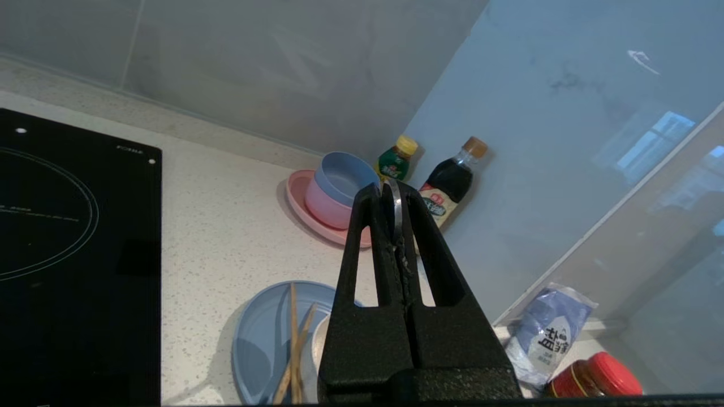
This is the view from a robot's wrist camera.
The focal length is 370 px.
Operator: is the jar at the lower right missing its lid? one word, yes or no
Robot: No
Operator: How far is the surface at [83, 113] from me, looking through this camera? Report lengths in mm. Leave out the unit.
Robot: 543
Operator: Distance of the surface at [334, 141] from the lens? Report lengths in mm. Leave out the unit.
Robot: 760
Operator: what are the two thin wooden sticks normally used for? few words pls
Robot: Picking up food
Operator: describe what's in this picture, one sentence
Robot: A black gripper points over a speckled white kitchen counter with a black cooktop on the left, pink and blue dishes, a blue-grey plate with chopsticks, two bottles, a bag with printed Chinese characters and a red-lidded jar.
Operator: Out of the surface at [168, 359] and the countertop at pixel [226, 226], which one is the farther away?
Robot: countertop at pixel [226, 226]
